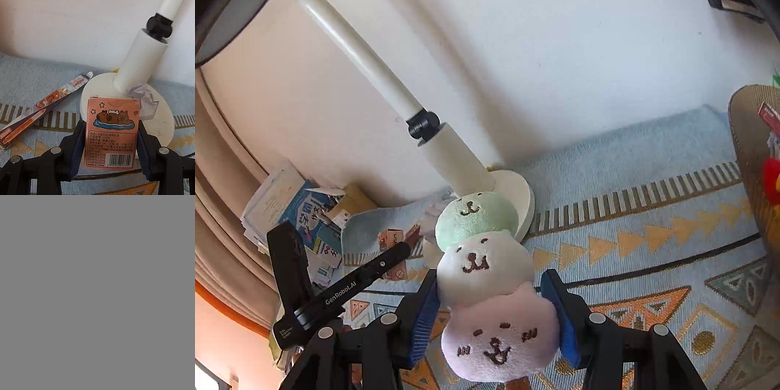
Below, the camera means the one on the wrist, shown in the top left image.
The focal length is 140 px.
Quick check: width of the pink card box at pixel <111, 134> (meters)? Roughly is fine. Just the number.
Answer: 0.04
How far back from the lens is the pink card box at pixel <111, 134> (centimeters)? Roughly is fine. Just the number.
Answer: 10
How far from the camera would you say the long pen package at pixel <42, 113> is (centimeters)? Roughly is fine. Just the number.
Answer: 16
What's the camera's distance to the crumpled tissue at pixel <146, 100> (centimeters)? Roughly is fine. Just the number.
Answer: 17
